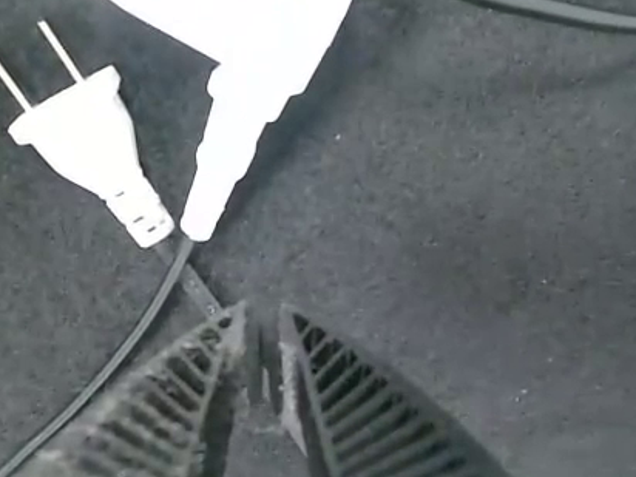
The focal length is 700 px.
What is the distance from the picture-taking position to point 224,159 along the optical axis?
0.498 feet

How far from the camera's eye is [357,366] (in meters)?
0.112

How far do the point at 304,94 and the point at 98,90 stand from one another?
4.4 cm

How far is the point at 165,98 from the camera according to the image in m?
0.153

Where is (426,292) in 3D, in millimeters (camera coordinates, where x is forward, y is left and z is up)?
(175, -27, -13)

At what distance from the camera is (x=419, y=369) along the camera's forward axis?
18.3 centimetres

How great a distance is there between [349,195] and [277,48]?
0.043 metres

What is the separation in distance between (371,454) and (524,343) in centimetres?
9.9

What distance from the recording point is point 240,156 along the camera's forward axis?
0.152 m

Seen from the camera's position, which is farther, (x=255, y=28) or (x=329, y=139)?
(x=329, y=139)

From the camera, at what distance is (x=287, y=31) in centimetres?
13.0

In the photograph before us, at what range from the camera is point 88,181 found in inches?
6.15

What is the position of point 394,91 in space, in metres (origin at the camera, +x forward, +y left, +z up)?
(0.155, -0.017, 0.033)

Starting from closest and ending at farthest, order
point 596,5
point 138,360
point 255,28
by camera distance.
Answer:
point 255,28, point 596,5, point 138,360

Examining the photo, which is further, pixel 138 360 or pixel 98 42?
pixel 138 360

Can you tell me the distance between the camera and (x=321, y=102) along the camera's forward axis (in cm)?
15.5

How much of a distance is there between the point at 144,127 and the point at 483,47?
7.6cm

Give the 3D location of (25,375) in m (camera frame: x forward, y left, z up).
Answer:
(0.176, 0.074, -0.035)

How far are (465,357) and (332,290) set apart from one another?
4.0 centimetres

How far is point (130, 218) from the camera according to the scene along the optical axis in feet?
0.524

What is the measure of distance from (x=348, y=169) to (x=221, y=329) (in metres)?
0.055

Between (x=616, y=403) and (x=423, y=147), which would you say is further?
(x=616, y=403)

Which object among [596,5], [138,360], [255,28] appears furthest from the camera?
[138,360]
